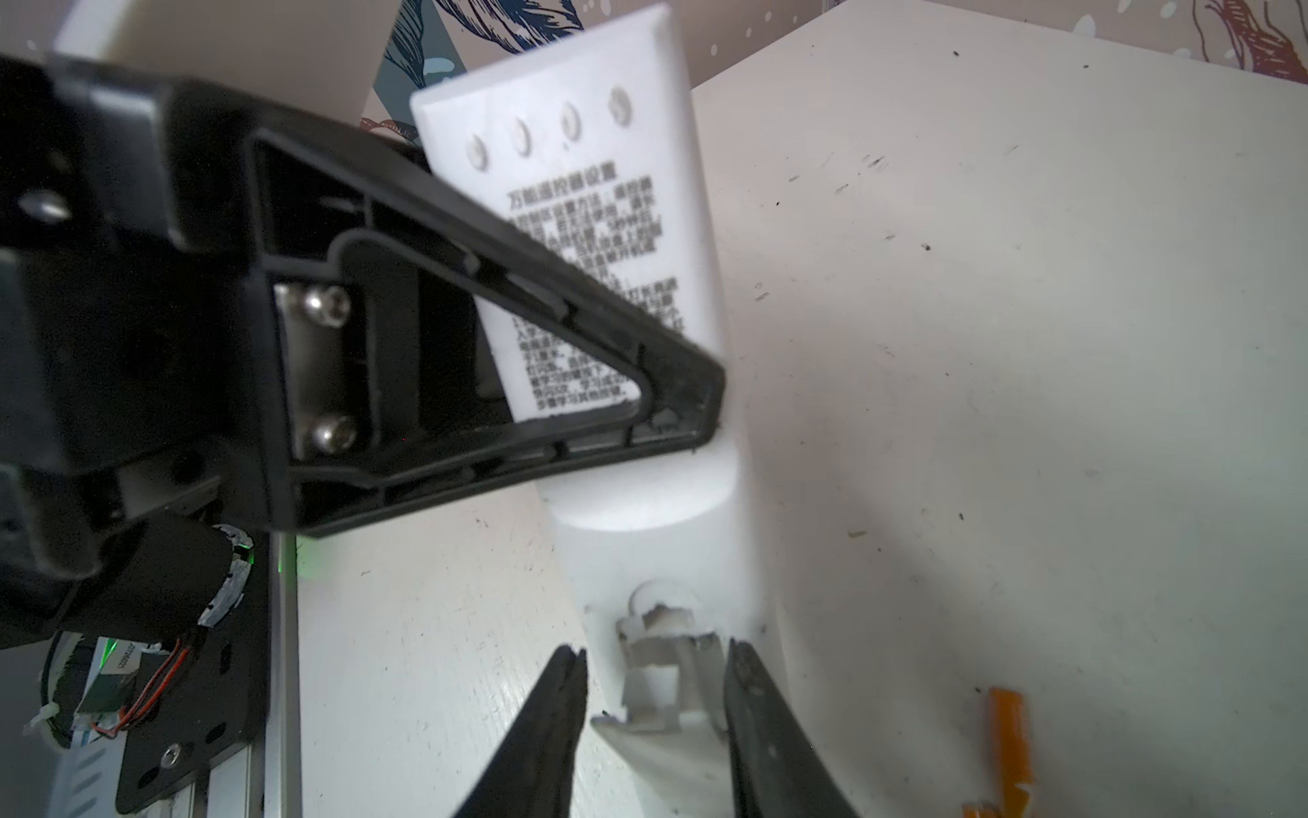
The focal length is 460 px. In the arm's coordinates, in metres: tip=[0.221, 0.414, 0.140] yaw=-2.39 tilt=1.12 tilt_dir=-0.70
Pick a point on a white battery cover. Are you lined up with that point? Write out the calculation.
White battery cover: at (682, 771)
Going straight down, the gripper lands at: (657, 672)
Error right in the picture ≈ 0.002 m
Error up in the picture ≈ -0.017 m
Picture right, in the arm's axes = (cos(yaw), sin(yaw)) = (cos(-2.39), sin(-2.39)) = (-0.731, -0.683)
Picture up, in the arm's axes = (-sin(yaw), cos(yaw)) = (0.683, -0.731)
Move = error right * picture right + error up * picture up = 0.002 * (-0.731, -0.683) + (-0.017) * (0.683, -0.731) = (-0.013, 0.011) m
New position = tip + move = (0.221, 0.414) + (-0.013, 0.011) = (0.208, 0.425) m
Distance to move = sqrt((-0.013)^2 + 0.011^2) = 0.017 m
Lined up (within 0.02 m)? 0.017 < 0.02, so yes
